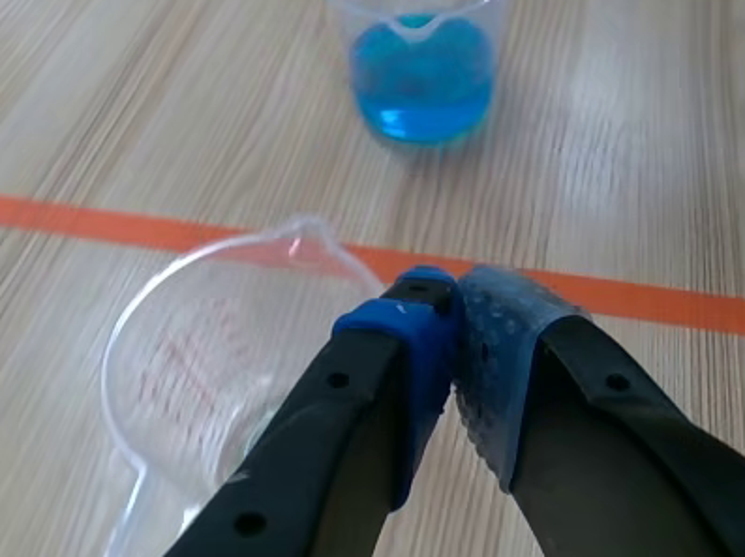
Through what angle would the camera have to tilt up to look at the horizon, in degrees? roughly 52 degrees
